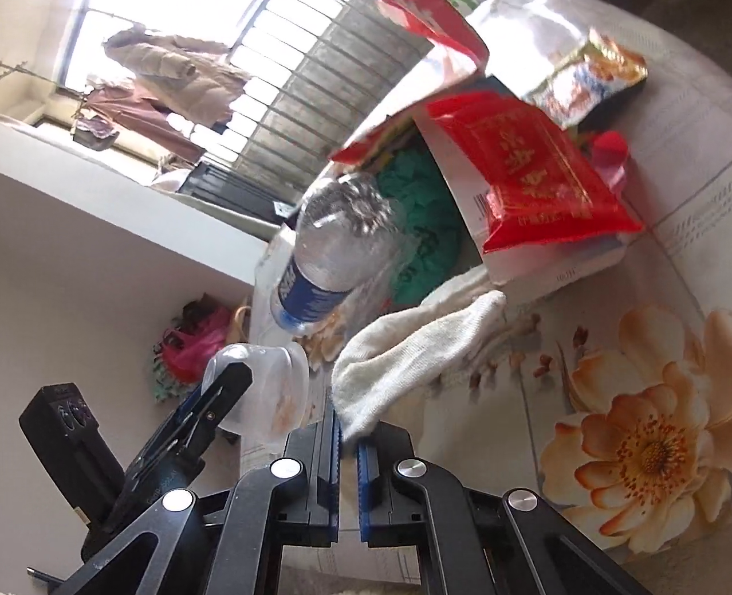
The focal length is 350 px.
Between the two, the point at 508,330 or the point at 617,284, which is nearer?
the point at 617,284

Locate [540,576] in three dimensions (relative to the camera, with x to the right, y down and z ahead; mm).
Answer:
(31, 48, 41)

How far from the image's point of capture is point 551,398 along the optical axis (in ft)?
0.528

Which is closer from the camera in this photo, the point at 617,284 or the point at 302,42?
the point at 617,284

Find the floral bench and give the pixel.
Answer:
(687, 407)

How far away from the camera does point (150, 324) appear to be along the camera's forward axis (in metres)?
1.523

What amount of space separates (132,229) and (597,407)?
150.0 centimetres

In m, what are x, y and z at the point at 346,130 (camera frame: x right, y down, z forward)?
(-0.130, -1.215, 2.360)

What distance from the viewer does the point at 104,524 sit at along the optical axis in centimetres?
15.2

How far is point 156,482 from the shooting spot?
0.179 metres

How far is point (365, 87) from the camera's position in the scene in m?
2.098

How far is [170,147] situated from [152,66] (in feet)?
1.703

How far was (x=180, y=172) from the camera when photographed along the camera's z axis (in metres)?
2.129

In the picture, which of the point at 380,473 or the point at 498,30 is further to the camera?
the point at 498,30

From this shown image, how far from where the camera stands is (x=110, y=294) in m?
1.360

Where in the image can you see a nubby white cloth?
[418, 350]

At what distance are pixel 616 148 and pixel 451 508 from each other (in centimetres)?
22.0

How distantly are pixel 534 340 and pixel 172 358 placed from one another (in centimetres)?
147.6

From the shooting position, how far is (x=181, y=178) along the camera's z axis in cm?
206.0
